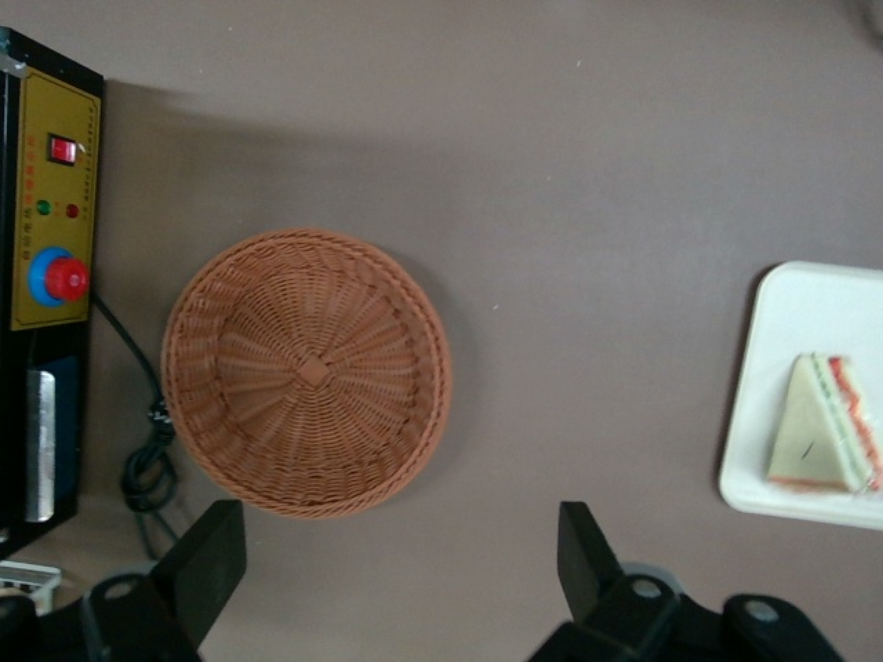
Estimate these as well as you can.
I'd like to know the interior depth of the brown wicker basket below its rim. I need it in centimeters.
4
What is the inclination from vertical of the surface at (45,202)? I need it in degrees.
3
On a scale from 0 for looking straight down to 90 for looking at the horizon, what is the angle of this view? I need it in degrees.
8
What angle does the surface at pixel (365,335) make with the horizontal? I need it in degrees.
1
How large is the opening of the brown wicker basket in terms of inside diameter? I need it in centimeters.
27
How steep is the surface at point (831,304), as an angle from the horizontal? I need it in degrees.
1
